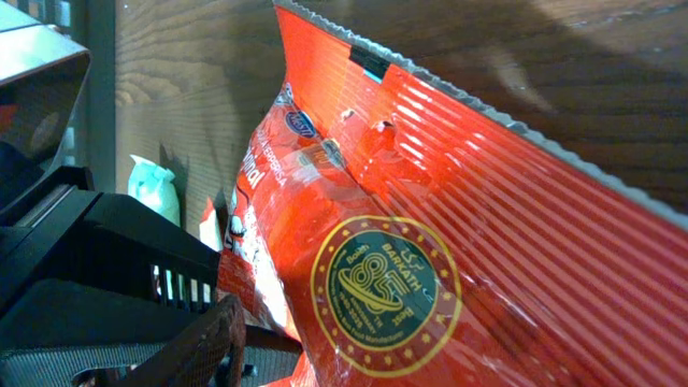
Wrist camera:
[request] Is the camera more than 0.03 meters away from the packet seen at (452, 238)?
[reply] yes
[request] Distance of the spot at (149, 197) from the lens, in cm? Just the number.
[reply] 24.9
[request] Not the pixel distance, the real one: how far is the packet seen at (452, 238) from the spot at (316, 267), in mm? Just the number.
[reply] 35
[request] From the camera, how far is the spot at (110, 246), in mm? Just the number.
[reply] 113
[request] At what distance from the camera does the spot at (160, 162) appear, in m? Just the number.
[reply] 0.309
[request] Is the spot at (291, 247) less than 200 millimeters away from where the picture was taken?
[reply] yes
